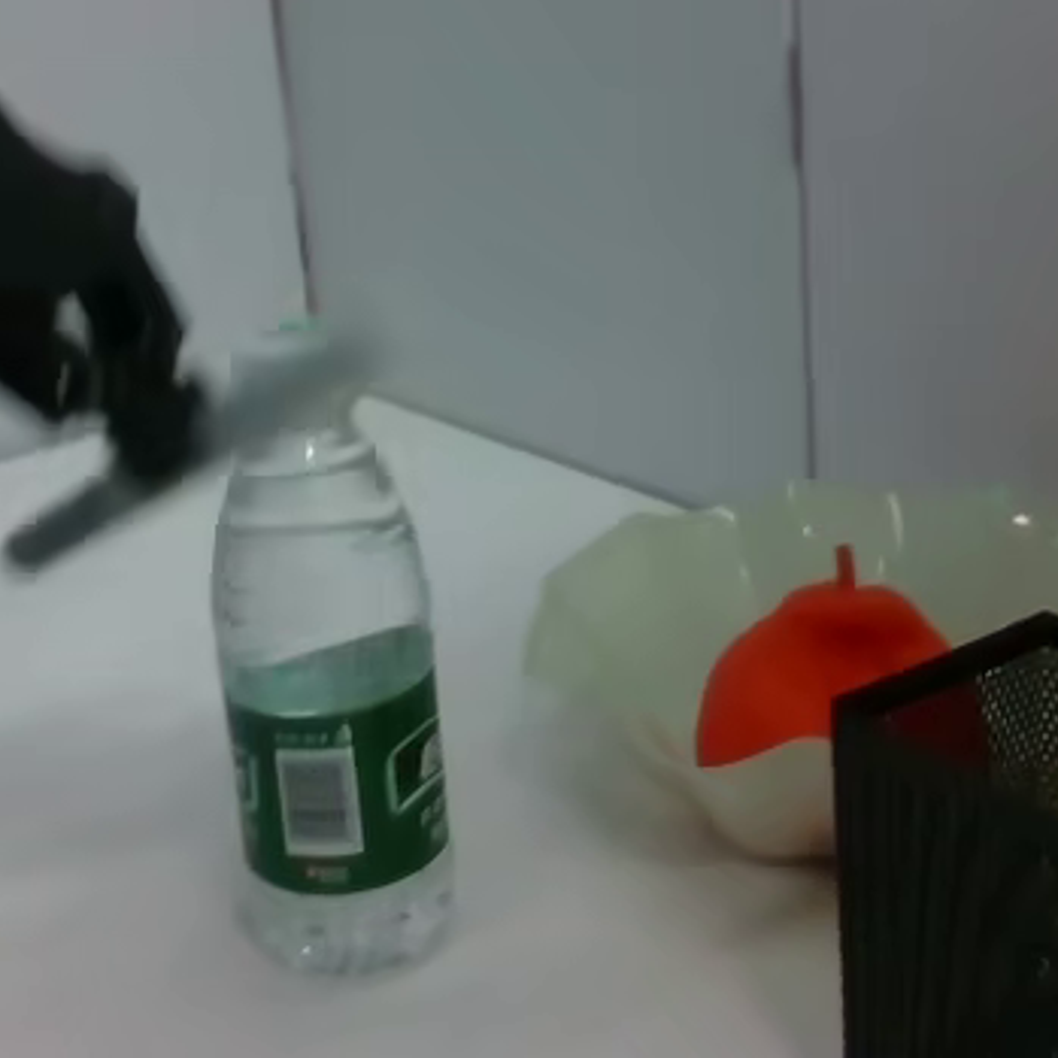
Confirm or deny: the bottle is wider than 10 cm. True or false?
false
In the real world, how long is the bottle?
15.3 cm
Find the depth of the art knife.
49.7 cm
